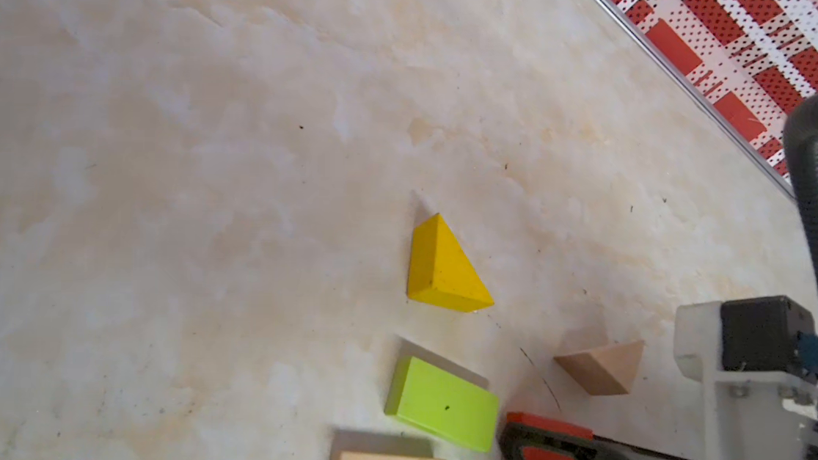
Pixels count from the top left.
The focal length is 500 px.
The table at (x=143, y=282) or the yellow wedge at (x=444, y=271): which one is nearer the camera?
the table
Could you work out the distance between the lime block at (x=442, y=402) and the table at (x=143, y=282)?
6 inches
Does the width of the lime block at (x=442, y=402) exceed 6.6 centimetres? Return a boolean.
false
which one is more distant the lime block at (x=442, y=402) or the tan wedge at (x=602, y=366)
the tan wedge
